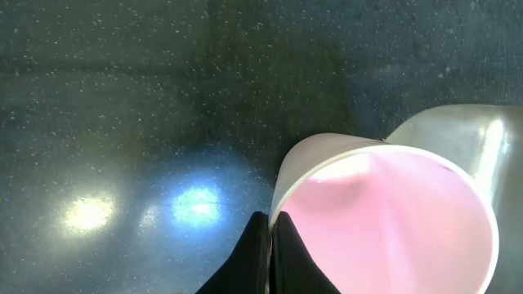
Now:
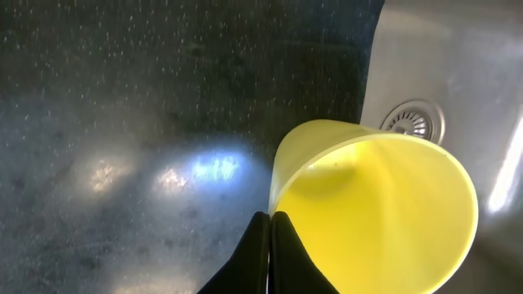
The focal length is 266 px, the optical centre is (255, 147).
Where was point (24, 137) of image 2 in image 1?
out of view
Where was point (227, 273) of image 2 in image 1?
on the gripper
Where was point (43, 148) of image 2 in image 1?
out of view
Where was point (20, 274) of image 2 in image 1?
out of view
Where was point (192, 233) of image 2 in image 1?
out of view
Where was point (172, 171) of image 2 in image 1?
out of view
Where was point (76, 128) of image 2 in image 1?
out of view
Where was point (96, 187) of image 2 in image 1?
out of view
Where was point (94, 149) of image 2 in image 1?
out of view
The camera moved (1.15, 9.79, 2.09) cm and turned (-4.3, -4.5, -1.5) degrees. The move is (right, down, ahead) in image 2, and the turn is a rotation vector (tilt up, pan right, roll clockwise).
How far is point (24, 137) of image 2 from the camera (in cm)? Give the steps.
Match in image 1: out of view, so can't triangulate
Depth ≈ 14.2 cm
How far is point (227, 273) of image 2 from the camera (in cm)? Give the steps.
Match in image 1: it moves with the camera, so can't triangulate
Depth ≈ 6.3 cm
